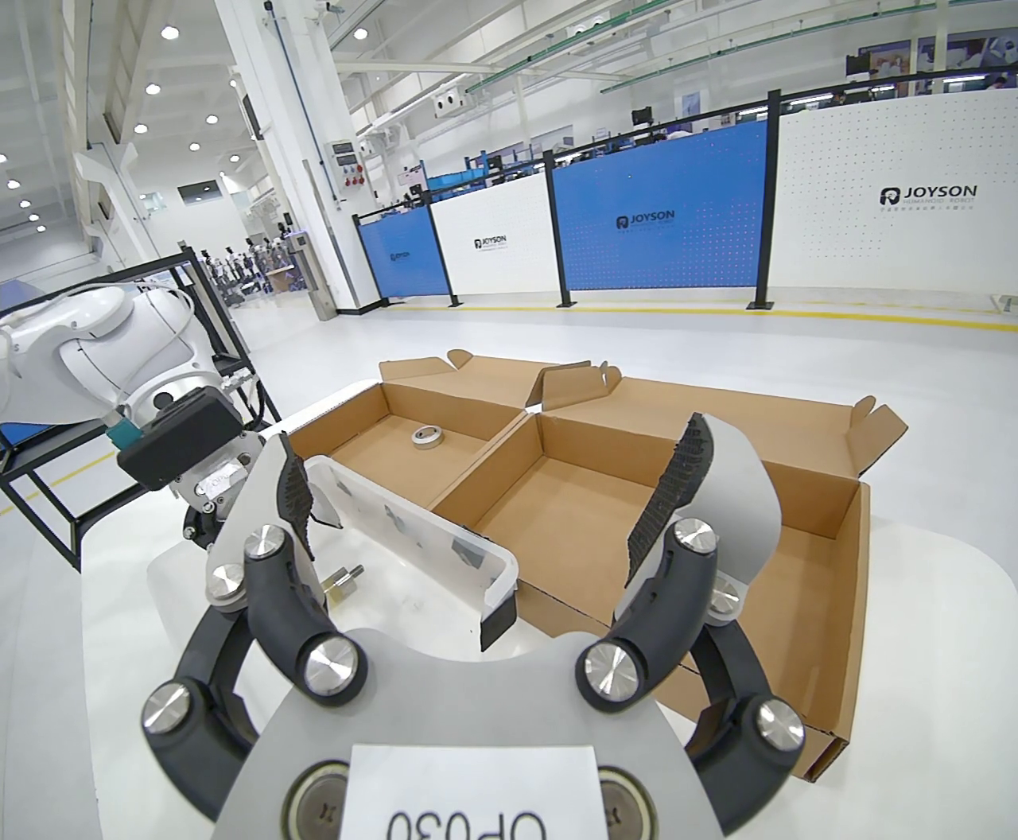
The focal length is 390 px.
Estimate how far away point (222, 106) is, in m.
4.681
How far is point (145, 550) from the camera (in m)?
0.514
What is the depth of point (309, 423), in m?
0.602
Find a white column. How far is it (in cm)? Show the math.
Pixel: (295, 153)
Edge pixels: (268, 159), (355, 134)
Apparent size = √((355 − 268)² + (159 − 134)²) = 91 px
Actual size ≈ 89.4 cm
Depth = focal length × actual size / apparent size = 390 × 89.4 / 91 = 383.1 cm
